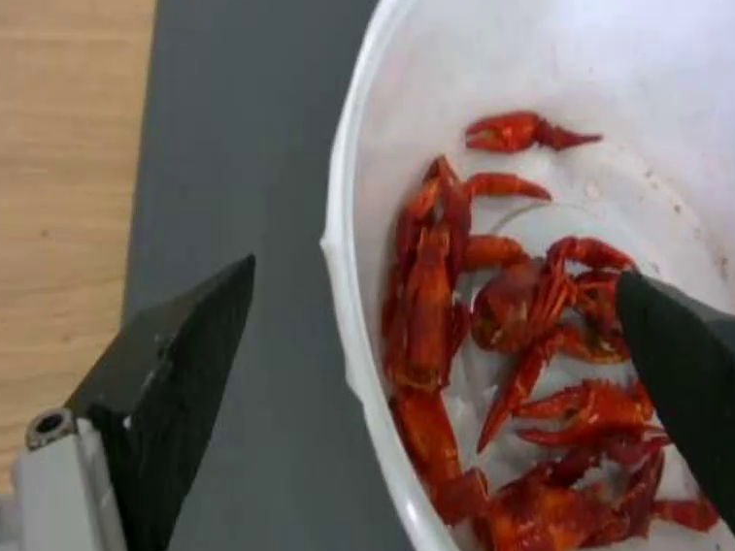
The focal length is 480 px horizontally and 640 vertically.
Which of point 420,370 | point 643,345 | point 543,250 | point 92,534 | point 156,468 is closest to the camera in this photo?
point 92,534

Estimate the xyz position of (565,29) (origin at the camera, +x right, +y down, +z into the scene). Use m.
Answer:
(0.090, -0.084, 0.209)

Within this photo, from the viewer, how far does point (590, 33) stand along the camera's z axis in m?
0.208

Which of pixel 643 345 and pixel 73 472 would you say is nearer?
pixel 73 472

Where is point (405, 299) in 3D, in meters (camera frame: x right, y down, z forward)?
(0.016, 0.007, 0.197)

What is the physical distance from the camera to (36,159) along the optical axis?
0.246m

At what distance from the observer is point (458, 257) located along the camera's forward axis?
0.211 m

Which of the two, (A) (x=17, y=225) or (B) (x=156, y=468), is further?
(A) (x=17, y=225)

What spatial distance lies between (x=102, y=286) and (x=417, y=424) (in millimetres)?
153

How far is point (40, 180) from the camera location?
0.242 m

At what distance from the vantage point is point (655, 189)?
0.229 meters

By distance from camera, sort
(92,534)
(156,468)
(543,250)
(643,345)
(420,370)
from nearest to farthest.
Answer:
(92,534), (156,468), (643,345), (420,370), (543,250)

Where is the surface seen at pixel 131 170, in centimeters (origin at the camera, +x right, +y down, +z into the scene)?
(-12.0, -4.0, 24.7)

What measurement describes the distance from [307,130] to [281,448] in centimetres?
12.9

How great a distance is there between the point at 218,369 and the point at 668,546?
194mm

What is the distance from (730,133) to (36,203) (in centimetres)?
32.8

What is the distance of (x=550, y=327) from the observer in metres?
0.198

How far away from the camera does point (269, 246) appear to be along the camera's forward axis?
235 millimetres

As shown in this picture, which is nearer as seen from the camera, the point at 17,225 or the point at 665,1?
the point at 665,1

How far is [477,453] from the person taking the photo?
19.4 centimetres

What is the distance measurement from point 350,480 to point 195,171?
14.1cm

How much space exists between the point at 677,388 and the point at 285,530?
151mm

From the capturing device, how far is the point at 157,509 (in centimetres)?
8.5
